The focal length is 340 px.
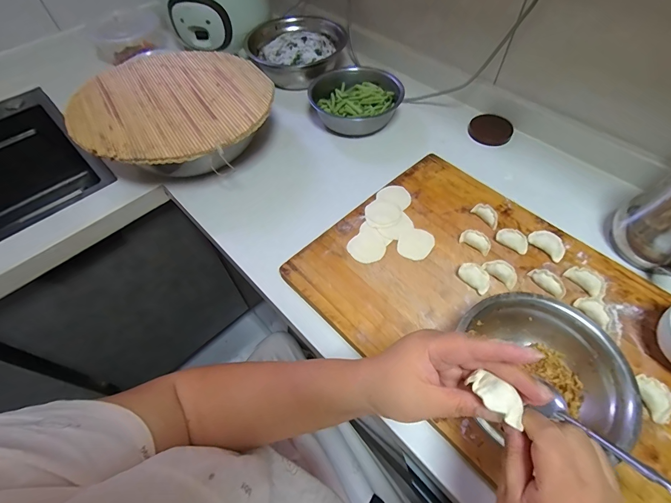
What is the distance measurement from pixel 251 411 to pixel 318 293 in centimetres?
19.0

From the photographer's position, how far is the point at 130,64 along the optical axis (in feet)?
2.192

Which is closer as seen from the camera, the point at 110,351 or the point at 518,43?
the point at 518,43

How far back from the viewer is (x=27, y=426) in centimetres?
22.1

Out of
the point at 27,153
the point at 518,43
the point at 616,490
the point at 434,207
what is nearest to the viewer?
the point at 616,490

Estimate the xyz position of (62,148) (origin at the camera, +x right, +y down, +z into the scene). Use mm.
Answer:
(-694, -262, 851)

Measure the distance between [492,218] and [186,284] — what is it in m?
0.750

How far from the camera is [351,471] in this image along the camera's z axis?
1.937 feet

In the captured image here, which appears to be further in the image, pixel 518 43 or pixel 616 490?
pixel 518 43

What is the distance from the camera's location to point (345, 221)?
0.534 metres

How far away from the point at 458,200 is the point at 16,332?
83.2 cm

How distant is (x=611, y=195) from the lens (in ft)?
1.895

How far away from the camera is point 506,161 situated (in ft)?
2.109

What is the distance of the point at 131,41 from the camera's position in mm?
876

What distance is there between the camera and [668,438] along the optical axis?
0.359 m

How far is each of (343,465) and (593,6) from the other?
920mm

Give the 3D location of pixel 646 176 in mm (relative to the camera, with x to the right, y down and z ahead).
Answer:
(548, -133, 591)

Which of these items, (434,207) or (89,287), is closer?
(434,207)

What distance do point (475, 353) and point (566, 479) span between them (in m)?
0.088

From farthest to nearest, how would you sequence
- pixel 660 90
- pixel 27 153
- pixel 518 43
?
pixel 27 153, pixel 660 90, pixel 518 43

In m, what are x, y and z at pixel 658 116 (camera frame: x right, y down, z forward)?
(0.692, -0.288, 0.717)

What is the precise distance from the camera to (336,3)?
0.883 metres

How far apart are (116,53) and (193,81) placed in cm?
46.0
